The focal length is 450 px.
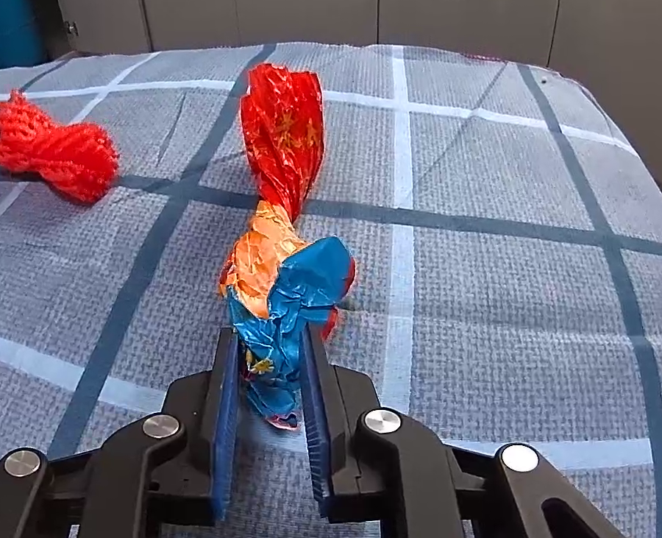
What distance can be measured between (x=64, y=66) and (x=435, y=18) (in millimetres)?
872

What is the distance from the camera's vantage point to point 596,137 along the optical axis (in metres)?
0.262

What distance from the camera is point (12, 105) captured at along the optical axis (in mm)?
212

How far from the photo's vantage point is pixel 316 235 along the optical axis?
0.196 m

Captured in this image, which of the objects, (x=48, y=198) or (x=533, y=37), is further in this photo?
(x=533, y=37)

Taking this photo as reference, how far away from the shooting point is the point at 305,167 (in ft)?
0.620

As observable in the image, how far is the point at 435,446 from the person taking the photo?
76mm

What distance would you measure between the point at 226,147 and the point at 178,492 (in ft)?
0.664

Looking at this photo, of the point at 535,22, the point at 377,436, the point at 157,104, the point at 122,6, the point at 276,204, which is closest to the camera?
the point at 377,436

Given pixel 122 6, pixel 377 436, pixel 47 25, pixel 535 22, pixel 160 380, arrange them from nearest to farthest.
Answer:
pixel 377 436 → pixel 160 380 → pixel 535 22 → pixel 122 6 → pixel 47 25

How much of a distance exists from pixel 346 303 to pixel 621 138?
251 millimetres

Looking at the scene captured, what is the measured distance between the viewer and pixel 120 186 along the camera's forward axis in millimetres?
214

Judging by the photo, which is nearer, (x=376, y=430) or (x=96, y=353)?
(x=376, y=430)

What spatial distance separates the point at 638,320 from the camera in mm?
165

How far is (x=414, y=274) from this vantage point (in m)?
0.182

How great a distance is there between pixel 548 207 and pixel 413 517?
0.193 m

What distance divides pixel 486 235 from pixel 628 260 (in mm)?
77

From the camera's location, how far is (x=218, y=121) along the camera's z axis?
254 mm

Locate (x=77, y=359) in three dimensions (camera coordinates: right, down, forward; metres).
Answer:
(-0.094, 0.036, 0.150)

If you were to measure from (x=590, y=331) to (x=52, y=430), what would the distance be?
206 millimetres

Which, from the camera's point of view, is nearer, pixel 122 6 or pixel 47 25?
pixel 122 6

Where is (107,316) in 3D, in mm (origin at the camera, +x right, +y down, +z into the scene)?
(-87, 20, 164)

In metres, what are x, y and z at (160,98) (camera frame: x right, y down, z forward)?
(-0.112, -0.113, 0.273)
